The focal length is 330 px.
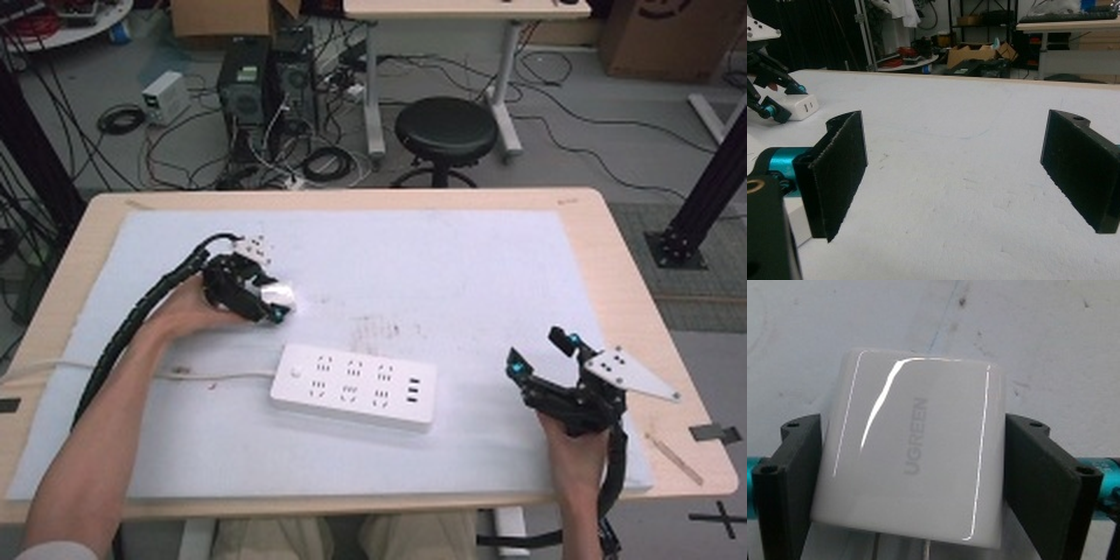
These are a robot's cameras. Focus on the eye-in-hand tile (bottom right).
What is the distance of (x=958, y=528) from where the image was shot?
0.227 feet

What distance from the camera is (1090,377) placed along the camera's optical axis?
0.129m

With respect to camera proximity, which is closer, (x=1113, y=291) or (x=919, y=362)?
(x=919, y=362)

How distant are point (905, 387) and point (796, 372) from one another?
55 mm

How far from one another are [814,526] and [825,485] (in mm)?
33

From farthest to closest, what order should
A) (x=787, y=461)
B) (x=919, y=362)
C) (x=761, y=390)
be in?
1. (x=761, y=390)
2. (x=919, y=362)
3. (x=787, y=461)

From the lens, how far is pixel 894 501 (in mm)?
70

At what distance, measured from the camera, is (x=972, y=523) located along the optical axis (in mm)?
70

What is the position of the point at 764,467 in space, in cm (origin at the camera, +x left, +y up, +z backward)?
(3.3, -0.9, -6.1)

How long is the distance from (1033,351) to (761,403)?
0.100 metres

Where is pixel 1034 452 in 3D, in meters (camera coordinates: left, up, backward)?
(-0.022, -0.007, -0.078)

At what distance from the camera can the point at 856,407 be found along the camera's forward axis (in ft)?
0.258

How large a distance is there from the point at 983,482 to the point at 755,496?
0.047m

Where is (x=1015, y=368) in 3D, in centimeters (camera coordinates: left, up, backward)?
(-2.9, 1.9, -12.6)

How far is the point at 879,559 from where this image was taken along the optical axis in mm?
96

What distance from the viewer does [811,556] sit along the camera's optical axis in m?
0.093

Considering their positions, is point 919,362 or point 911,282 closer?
point 919,362

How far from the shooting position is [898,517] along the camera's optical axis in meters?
0.069

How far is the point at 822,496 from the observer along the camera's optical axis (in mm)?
71

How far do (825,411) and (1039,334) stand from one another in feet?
0.277

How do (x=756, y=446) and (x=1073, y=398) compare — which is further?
(x=1073, y=398)

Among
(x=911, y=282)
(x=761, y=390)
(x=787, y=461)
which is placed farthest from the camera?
(x=911, y=282)

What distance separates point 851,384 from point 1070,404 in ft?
0.260
